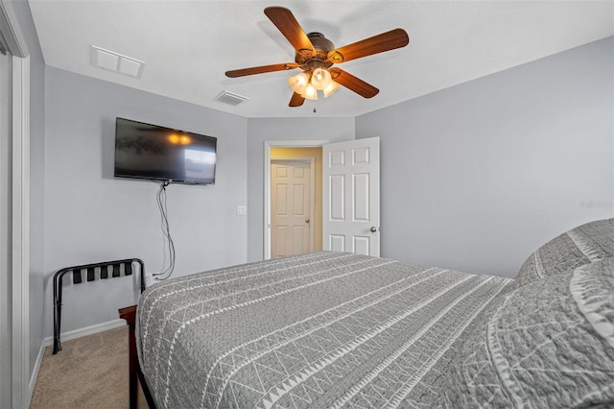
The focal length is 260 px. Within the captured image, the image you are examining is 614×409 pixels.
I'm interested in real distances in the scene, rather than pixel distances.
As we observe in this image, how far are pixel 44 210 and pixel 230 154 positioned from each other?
1864 mm

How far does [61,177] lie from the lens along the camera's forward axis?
7.52ft

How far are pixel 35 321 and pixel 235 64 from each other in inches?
94.9

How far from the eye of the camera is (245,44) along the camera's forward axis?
197 cm

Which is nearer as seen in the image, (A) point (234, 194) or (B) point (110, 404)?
(B) point (110, 404)

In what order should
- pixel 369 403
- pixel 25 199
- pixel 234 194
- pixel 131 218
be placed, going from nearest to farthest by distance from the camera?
pixel 369 403
pixel 25 199
pixel 131 218
pixel 234 194

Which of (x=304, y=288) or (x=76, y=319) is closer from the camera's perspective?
(x=304, y=288)

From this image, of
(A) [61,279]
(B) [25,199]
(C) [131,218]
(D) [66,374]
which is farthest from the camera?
(C) [131,218]

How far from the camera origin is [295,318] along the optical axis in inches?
35.8

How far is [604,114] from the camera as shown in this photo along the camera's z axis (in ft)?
6.32

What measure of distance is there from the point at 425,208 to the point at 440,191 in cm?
24

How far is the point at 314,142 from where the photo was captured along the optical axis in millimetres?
3582

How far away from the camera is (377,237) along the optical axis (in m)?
3.13

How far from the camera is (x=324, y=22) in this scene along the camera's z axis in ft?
5.60

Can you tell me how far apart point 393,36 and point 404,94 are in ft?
5.35

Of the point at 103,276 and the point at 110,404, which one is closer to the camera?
the point at 110,404

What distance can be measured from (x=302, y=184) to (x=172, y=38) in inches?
129

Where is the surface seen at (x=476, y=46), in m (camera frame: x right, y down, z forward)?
(1.29, -1.20, 2.00)

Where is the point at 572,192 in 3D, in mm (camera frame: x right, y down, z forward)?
(2074, -94, 2055)

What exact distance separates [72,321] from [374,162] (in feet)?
11.1

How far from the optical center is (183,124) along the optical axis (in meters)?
3.03

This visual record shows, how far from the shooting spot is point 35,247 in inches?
75.4

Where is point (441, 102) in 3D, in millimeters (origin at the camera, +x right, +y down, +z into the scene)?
(1413, -1071, 2754)
